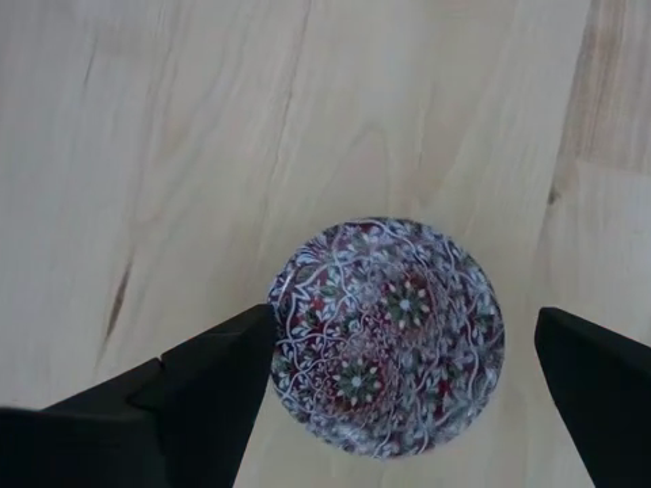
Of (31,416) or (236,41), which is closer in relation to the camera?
(31,416)

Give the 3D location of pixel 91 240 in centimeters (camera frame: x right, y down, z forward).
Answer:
(-7.6, -0.1, 15.0)

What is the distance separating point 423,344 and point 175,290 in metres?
0.09

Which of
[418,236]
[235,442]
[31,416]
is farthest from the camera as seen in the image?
[418,236]

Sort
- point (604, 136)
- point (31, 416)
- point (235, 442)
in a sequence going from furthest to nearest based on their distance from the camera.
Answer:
point (604, 136)
point (235, 442)
point (31, 416)

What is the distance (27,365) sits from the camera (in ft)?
0.50

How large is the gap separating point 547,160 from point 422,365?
8.9cm

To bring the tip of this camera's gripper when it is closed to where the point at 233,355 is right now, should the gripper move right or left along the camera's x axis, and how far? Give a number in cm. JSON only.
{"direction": "left", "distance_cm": 3.6}

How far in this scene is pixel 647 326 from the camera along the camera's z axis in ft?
0.47

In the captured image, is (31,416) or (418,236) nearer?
(31,416)

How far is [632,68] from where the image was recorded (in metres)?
0.14

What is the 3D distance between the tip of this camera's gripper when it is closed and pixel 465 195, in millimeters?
59

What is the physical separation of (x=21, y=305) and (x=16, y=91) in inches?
2.74

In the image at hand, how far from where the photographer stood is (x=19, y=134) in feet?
0.49

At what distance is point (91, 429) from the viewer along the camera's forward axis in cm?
4.9

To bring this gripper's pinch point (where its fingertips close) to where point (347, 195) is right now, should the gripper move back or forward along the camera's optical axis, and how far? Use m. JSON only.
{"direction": "forward", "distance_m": 0.039}

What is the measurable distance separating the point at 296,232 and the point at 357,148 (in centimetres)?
3.5

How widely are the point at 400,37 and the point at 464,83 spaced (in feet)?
0.09

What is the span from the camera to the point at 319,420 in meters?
0.10

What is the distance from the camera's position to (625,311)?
14.5cm

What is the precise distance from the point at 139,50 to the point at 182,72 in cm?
1.5

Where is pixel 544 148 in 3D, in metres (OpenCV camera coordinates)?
(0.075, -0.033, 0.144)

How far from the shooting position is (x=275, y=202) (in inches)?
5.82

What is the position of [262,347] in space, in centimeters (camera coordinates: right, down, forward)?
(-1.4, 2.3, 9.8)

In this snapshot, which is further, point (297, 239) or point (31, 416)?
point (297, 239)

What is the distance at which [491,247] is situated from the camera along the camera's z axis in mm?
146

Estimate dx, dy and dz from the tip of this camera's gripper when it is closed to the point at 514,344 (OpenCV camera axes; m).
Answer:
(0.046, 0.015, 0.038)
